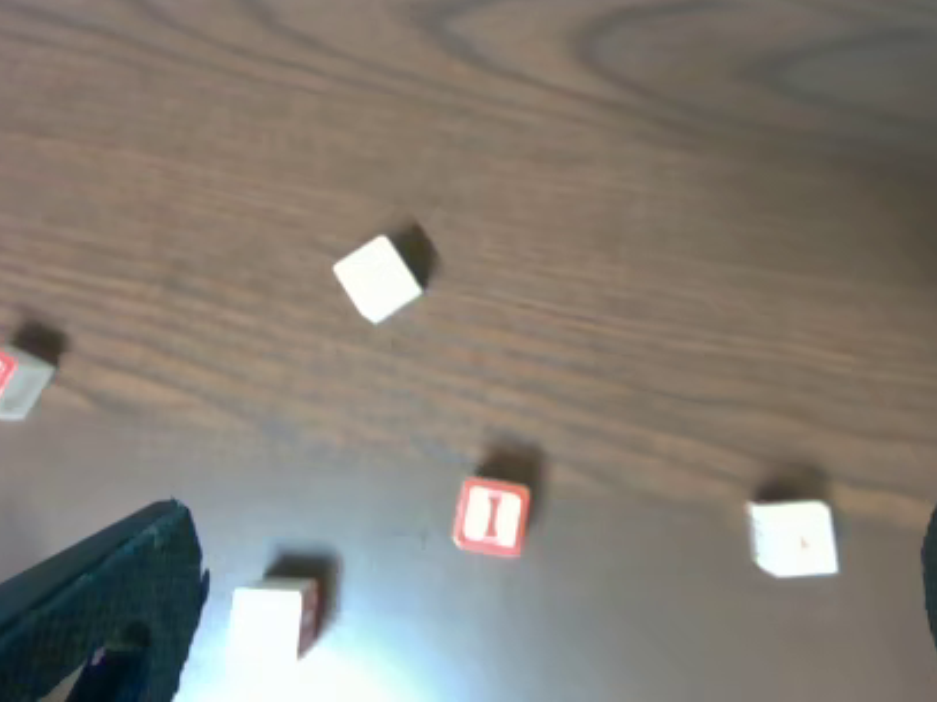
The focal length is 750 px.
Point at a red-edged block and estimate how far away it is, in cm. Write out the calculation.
Pixel: (493, 509)
Edge pixels: (485, 554), (497, 481)
Span in the image = √((497 − 485)² + (554 − 481)²) = 74 px
Physical span ≈ 3.3 cm
Depth = focal length × physical span ÷ span in the image = 750 × 3.3 ÷ 74 = 33.4 cm
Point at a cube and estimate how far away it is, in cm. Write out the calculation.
Pixel: (795, 548)
Edge pixels: (754, 541), (834, 535)
Span in the image = √((834 − 754)² + (541 − 535)²) = 80 px
Physical span ≈ 3.7 cm
Depth = focal length × physical span ÷ span in the image = 750 × 3.7 ÷ 80 = 34.7 cm
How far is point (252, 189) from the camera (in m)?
0.41
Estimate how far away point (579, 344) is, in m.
0.39
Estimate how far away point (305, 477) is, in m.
0.38
